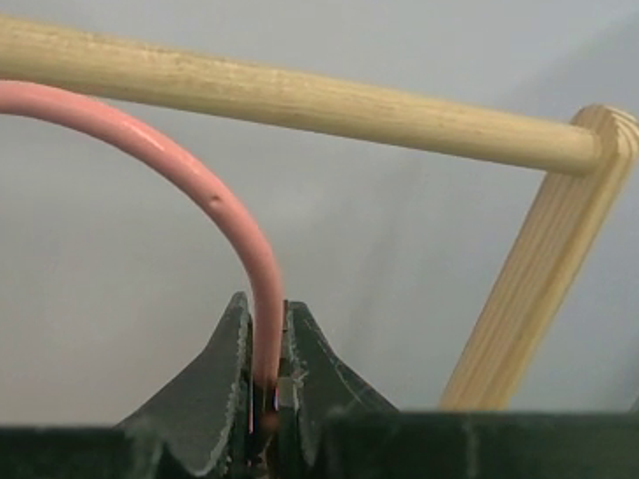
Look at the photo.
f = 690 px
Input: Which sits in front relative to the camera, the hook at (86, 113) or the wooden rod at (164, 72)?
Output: the hook
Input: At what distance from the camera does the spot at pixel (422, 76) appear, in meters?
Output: about 0.55 m
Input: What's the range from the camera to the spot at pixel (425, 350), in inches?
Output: about 28 in
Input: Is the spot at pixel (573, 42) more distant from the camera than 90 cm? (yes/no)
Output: no
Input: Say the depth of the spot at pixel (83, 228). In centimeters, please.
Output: about 52 cm
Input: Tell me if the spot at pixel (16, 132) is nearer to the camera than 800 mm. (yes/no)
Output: yes
